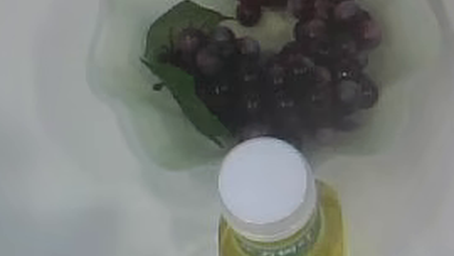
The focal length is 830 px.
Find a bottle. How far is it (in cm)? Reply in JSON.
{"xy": [281, 223], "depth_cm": 33.1}
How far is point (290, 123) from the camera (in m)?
0.510
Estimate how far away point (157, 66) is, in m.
0.532
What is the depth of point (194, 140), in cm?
53.4
